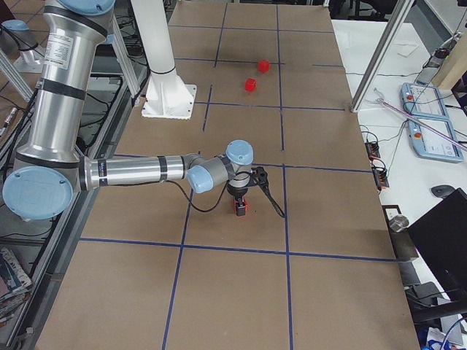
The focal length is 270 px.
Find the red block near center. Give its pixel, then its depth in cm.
(250, 84), 151.8 cm
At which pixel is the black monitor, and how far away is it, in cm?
(440, 237), 85.9 cm
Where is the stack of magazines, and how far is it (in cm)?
(15, 285), 152.3 cm
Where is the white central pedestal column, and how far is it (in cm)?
(167, 96), 137.6 cm
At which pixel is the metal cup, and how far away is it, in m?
(398, 223), 1.085 m
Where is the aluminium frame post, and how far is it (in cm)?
(401, 12), 101.9 cm
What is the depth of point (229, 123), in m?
1.40
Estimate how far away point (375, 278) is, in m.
0.95
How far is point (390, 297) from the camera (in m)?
0.92
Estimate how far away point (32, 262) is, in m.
1.70
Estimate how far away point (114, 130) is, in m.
2.50
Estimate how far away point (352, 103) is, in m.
1.43
